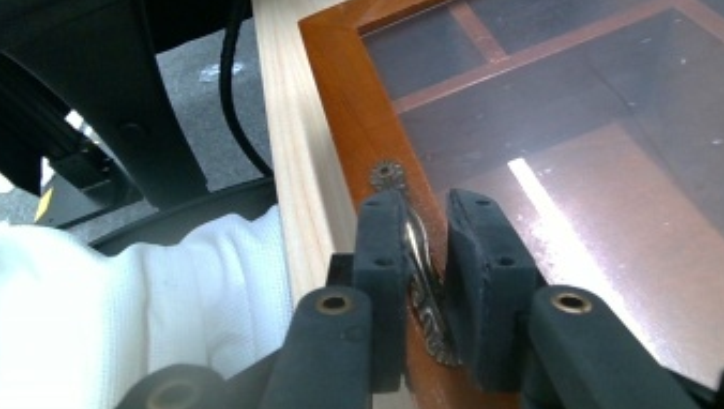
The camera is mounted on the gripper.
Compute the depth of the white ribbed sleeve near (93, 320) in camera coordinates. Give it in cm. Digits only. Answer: 26.4
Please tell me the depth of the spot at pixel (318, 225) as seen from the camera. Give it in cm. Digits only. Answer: 21.7
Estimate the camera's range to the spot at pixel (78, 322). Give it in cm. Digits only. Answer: 26.1
